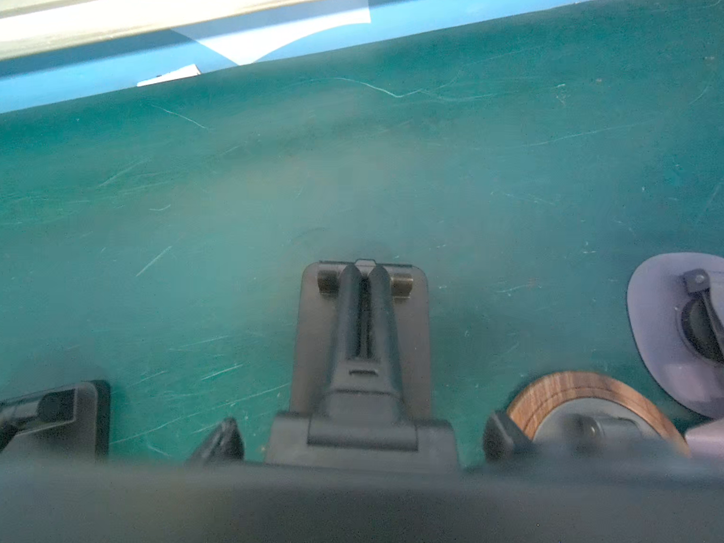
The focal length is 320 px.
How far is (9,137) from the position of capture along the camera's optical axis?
0.213 meters

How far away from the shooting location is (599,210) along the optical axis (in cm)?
20.3

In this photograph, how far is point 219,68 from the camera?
23.3 centimetres

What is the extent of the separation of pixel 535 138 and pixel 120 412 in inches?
11.46

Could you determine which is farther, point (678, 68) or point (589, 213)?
point (678, 68)

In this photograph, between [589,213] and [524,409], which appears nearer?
[524,409]

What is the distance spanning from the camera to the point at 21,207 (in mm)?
197

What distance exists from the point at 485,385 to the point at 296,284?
115mm

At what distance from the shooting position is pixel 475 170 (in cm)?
21.0

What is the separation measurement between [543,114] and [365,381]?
22.3 centimetres

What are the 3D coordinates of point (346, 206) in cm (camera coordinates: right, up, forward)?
(-1.0, 3.9, 20.1)

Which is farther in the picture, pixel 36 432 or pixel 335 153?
pixel 335 153

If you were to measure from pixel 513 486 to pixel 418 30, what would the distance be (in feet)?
0.941

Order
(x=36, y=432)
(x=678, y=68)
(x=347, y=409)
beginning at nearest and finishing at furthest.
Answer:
1. (x=347, y=409)
2. (x=36, y=432)
3. (x=678, y=68)

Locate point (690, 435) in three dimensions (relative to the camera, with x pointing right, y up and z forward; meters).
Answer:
(0.156, -0.073, 0.159)

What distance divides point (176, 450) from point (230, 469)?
14.6cm

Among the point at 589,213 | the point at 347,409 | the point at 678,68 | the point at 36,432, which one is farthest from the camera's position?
the point at 678,68

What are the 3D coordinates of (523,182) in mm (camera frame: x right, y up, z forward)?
(103, 53, 208)

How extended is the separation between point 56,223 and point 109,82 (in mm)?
106

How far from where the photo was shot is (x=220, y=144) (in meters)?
0.214

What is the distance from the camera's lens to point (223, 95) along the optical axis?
8.92 inches

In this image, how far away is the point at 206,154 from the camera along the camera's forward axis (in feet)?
0.692

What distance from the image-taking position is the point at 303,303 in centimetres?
17.6
